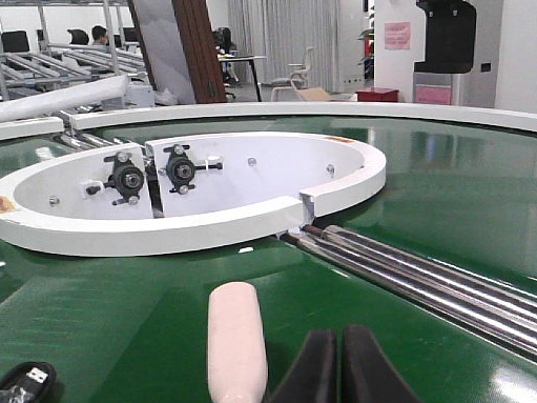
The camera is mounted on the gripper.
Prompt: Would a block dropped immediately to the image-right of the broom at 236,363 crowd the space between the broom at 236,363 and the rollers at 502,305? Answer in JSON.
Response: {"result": "yes"}

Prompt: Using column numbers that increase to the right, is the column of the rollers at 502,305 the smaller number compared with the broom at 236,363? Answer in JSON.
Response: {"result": "no"}

